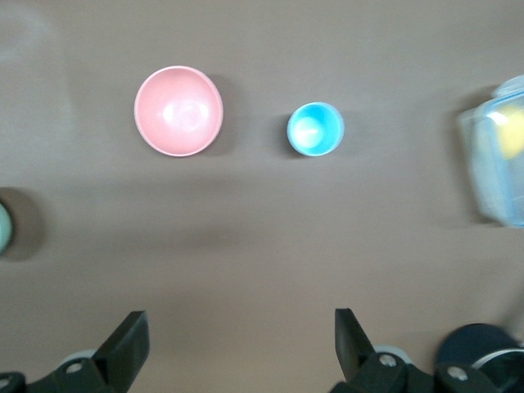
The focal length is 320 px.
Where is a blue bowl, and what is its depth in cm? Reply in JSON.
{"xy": [315, 126], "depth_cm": 53.8}
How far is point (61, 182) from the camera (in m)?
0.56
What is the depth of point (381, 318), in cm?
58.5
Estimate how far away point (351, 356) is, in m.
0.12
